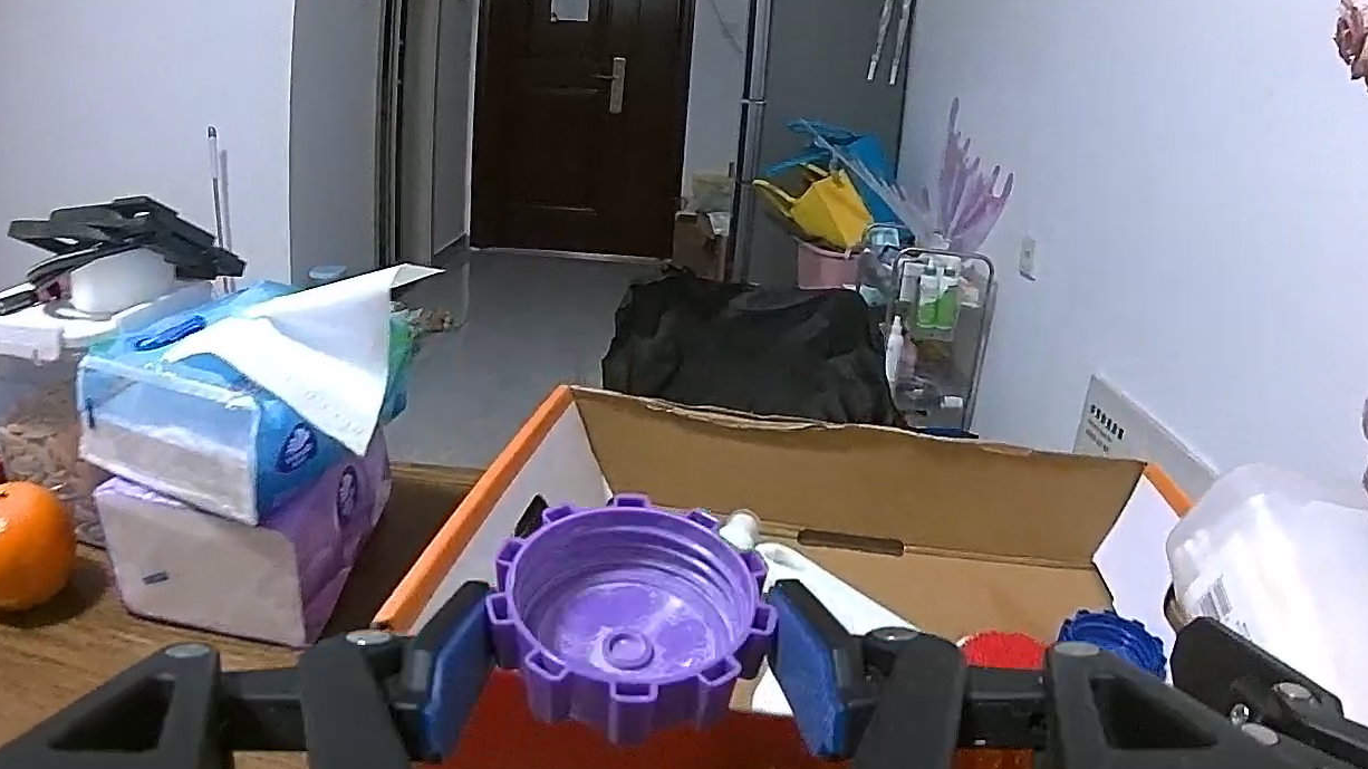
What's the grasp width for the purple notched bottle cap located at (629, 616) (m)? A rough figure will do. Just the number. 0.05
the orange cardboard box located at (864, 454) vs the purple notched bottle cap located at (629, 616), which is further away orange cardboard box
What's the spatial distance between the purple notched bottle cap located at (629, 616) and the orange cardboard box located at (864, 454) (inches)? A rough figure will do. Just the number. 12
